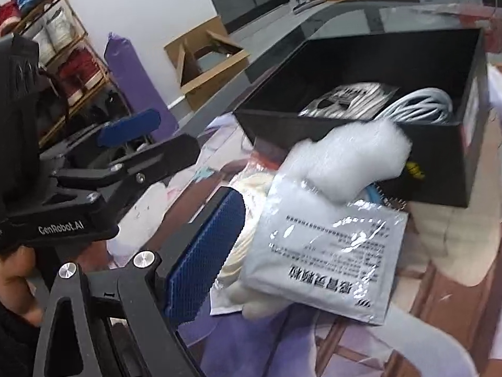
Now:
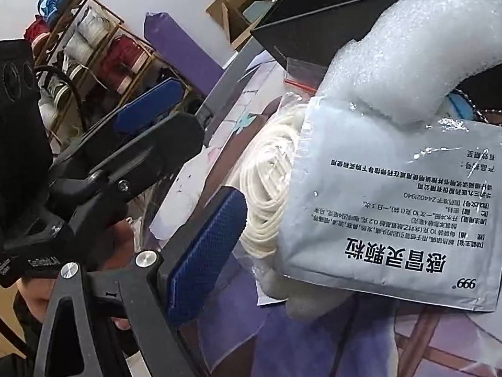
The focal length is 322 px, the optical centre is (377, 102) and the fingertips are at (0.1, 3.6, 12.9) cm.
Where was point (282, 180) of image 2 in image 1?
[250, 223]
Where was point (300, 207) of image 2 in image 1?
[263, 242]
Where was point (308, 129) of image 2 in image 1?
[273, 194]
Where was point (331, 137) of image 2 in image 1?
[288, 201]
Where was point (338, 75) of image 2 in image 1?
[297, 164]
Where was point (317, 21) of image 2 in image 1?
[285, 119]
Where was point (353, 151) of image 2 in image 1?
[301, 212]
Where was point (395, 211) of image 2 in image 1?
[323, 252]
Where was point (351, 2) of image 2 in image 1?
[312, 115]
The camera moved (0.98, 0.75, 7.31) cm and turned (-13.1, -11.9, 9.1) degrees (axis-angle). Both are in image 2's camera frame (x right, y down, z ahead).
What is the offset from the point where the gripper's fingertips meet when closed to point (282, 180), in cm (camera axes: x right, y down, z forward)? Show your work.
Same point in image 1: (250, 223)
Lens distortion: too large to triangulate
Depth by eye ≈ 14.6 cm
Right of the camera ≈ -4.6 cm
Down from the camera ≈ 3.7 cm
Offset = (right, down, depth) − fingertips = (-4.6, 3.7, 14.6) − (0.1, 3.6, 12.9) = (-4.7, 0.1, 1.7) cm
Is that point where the fingertips would close? no
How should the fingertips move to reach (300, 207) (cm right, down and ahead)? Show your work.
Same point in image 1: (263, 242)
Lens distortion: too large to triangulate
Depth by eye ≈ 11.0 cm
Right of the camera ≈ -2.8 cm
Down from the camera ≈ 3.8 cm
Offset = (right, down, depth) − fingertips = (-2.8, 3.8, 11.0) − (0.1, 3.6, 12.9) = (-2.9, 0.2, -1.9) cm
Is that point where the fingertips would close? maybe
